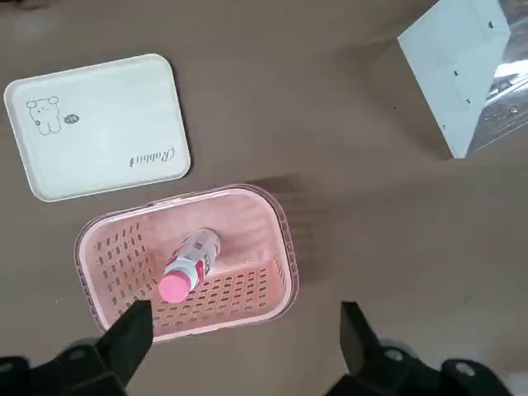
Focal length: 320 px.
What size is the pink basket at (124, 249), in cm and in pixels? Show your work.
Actual span ≈ 29.8 cm
Edge pixels: (84, 287), (291, 244)
Span in the image = √((291 − 84)² + (287 − 244)²) = 211 px
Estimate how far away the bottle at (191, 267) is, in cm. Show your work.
Actual span ≈ 5.7 cm
Edge pixels: (173, 253), (203, 277)
Span in the image = √((203 − 173)² + (277 − 253)²) = 38 px
Distance = focal length × actual span ÷ span in the image = 320 × 5.7 ÷ 38 = 48.0 cm
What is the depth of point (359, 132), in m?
0.577
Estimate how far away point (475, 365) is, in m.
0.089
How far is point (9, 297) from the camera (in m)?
0.635
